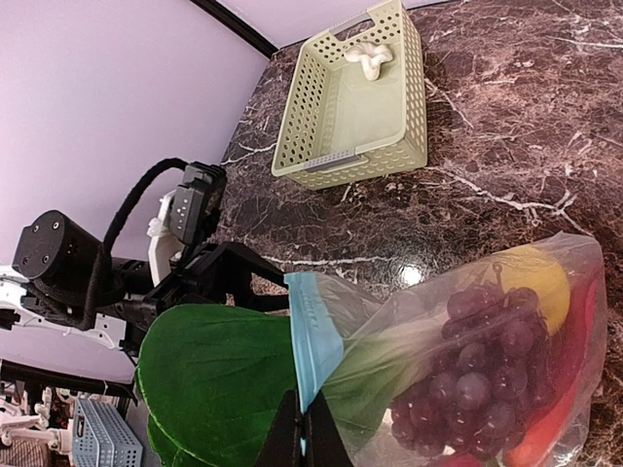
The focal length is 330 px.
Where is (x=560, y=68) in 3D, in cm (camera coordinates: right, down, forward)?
(31.9, -20.4, 29.1)

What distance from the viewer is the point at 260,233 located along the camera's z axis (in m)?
0.573

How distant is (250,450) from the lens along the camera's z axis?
0.346 ft

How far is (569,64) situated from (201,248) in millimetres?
470

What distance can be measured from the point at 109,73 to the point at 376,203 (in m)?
0.641

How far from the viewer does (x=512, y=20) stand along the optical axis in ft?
1.155

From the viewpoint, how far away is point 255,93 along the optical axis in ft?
2.594

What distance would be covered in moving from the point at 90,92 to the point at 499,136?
764mm

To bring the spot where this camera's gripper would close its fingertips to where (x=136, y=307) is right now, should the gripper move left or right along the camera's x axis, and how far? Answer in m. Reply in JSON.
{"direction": "left", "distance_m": 0.131}

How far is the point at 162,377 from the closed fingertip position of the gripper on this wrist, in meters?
0.056

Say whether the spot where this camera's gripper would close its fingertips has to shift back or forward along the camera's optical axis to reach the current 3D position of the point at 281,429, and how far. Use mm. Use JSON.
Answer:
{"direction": "back", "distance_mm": 24}

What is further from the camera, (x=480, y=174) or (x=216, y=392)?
(x=480, y=174)

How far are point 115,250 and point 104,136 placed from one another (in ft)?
0.845

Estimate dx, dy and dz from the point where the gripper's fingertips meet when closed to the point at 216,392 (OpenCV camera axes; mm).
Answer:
(-33, 9, 22)

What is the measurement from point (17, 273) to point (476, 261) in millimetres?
482

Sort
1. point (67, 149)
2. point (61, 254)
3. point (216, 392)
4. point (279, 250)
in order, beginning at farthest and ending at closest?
point (67, 149) → point (279, 250) → point (61, 254) → point (216, 392)

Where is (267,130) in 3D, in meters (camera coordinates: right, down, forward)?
(-0.075, -0.218, 0.681)

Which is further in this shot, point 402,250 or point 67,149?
point 67,149

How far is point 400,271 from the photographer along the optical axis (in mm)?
373

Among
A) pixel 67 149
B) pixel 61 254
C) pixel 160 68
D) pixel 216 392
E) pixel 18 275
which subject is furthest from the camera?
pixel 160 68

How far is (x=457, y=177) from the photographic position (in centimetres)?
35.9

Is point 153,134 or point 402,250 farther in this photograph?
point 153,134

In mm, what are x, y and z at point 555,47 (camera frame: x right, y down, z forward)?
(329, -243, 299)

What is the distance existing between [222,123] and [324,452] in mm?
853

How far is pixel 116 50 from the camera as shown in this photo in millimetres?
598

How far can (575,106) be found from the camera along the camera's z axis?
270mm

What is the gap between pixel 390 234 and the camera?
39.9 cm
